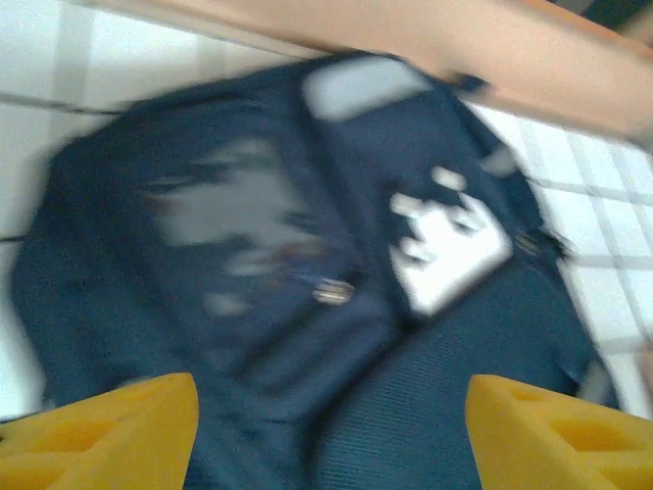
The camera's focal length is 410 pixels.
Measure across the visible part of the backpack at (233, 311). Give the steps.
Real size ≈ 39.1 cm
Edges: (39, 357), (553, 236)
Size in pixels = √((553 - 39)² + (357 - 236)²) = 528 px
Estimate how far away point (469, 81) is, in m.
0.489
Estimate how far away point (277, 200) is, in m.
0.268
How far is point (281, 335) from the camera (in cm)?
23.2
